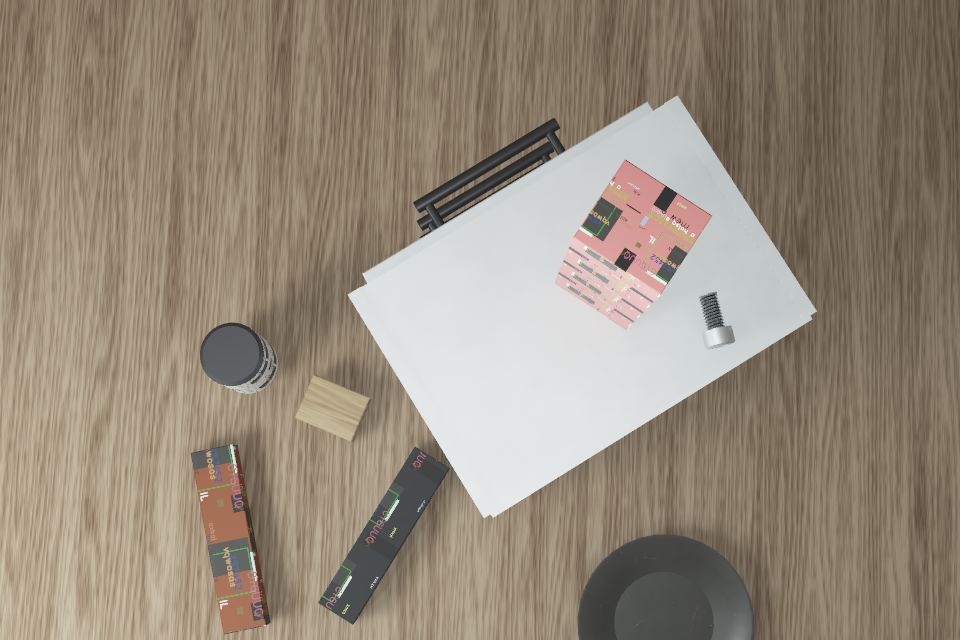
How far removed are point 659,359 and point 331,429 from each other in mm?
507

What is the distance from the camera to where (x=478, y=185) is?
1324 mm

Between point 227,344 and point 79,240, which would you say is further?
point 79,240

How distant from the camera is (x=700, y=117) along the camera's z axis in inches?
64.93

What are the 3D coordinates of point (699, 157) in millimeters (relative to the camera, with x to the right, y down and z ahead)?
(181, -134, 1196)

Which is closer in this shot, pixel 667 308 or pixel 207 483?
pixel 667 308

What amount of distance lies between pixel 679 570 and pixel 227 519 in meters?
0.49

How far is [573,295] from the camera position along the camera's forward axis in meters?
1.18

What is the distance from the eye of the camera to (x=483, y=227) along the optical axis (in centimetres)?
118.8

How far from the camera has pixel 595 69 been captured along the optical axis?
1.66m

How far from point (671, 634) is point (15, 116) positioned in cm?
93.4

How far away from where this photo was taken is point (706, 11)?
5.459 feet

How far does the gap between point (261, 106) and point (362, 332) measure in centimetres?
28.4

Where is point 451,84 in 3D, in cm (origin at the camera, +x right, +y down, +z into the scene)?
(-3.2, -26.8, 165.1)

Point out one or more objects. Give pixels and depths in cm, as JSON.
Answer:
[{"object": "box", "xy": [230, 539], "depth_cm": 155.5}]

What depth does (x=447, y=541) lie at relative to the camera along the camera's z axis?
1591 mm

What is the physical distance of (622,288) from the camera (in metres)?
1.03

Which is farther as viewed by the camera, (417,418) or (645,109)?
(417,418)
